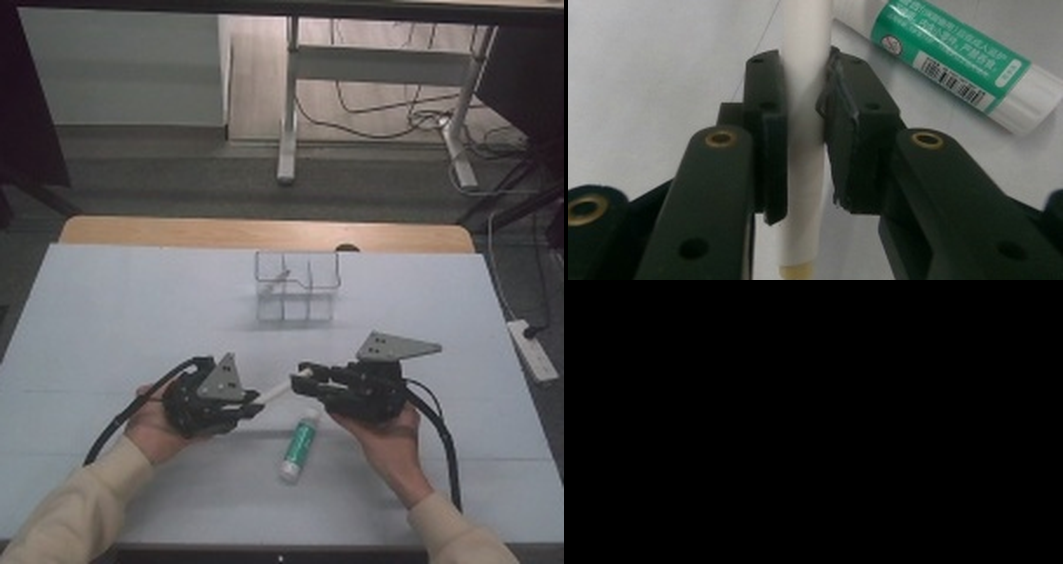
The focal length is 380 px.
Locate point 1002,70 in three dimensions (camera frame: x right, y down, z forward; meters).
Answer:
(0.067, -0.025, 0.142)

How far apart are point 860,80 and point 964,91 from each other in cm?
7.8

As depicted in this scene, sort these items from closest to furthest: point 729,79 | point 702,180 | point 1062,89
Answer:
point 702,180 < point 1062,89 < point 729,79

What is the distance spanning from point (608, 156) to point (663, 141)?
0.025 metres

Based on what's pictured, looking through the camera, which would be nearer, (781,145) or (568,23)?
(781,145)

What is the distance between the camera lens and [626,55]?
179 millimetres

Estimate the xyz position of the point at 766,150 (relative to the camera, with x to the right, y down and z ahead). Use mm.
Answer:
(-10, 2, 77)

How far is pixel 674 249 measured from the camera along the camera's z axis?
5.0 centimetres

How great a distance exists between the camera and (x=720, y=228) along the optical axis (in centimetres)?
5.5

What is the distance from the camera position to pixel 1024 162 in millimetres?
157

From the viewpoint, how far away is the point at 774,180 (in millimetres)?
79

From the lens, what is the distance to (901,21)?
15.3 centimetres

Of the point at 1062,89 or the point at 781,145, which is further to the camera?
the point at 1062,89

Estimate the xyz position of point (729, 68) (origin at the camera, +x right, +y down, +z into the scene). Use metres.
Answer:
(-0.041, -0.034, 0.175)

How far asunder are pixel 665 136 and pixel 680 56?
42mm

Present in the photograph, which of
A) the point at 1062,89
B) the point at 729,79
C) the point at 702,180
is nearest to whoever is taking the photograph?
the point at 702,180

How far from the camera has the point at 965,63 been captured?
0.477 feet

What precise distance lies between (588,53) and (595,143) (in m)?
0.052

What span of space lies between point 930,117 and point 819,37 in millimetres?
90

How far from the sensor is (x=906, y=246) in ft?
0.244

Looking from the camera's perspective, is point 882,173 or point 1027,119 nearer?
point 882,173

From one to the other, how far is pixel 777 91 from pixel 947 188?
40mm

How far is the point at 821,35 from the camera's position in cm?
9.0
